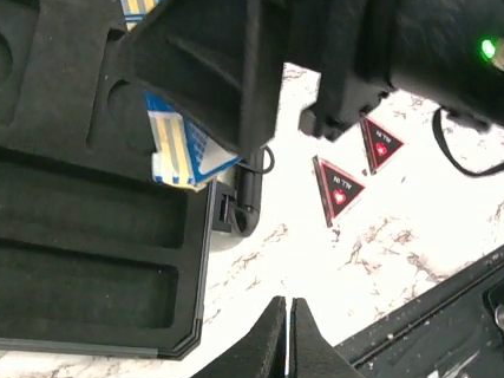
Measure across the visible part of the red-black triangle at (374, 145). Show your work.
Actual size ≈ 3.9 cm
Edge pixels: (362, 133), (388, 159)
Apparent size = √((388 − 362)² + (159 − 133)²) = 37 px
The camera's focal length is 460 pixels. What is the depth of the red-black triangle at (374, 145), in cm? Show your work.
Distance from the camera = focal length × actual size / apparent size = 460 × 3.9 / 37 = 48.5 cm
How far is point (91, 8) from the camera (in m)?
0.301
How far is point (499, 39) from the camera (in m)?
0.129
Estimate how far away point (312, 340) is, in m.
0.105
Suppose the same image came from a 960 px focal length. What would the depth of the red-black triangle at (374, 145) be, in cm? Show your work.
Distance from the camera = focal length × actual size / apparent size = 960 × 3.9 / 37 = 101.2 cm
